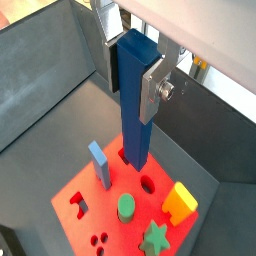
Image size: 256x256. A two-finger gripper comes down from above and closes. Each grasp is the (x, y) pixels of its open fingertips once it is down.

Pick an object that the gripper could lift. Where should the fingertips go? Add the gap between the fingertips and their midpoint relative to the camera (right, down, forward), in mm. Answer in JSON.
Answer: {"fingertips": [[120, 227], [130, 193]], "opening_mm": 54, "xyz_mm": [1, 125, 317]}

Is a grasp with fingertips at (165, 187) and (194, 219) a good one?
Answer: Yes

